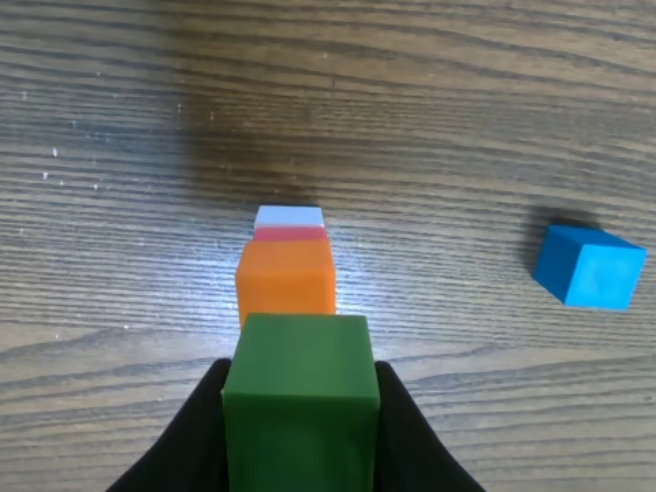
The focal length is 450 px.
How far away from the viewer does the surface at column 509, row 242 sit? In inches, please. 7.8 in from the camera.
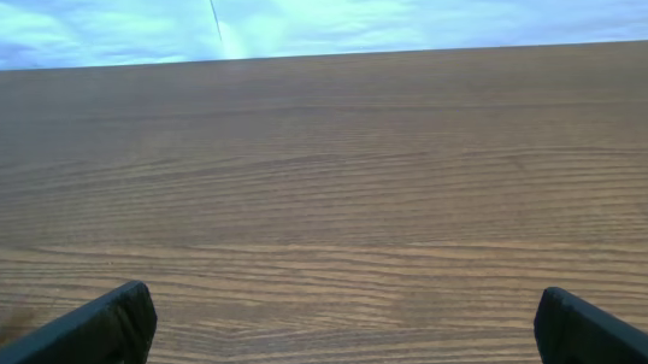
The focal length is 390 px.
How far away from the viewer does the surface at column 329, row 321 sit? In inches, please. 10.4 in from the camera.
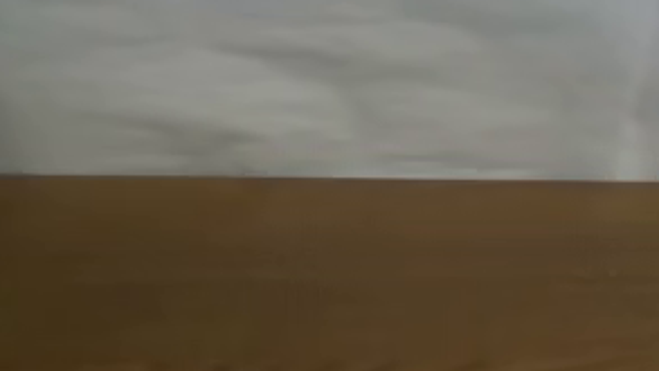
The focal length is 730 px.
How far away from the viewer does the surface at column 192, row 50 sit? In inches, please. 23.8 in from the camera.
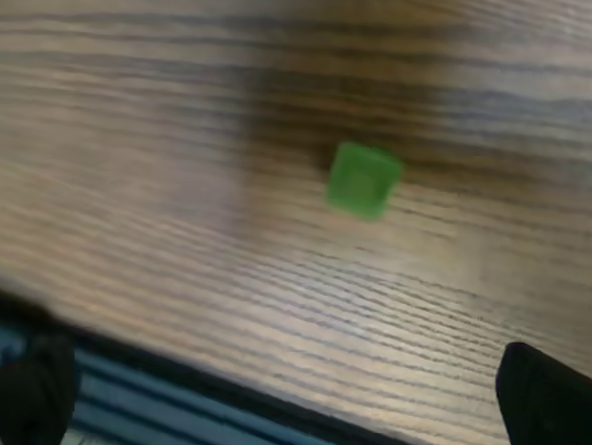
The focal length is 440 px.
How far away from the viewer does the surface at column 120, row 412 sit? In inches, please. 11.0 in from the camera.
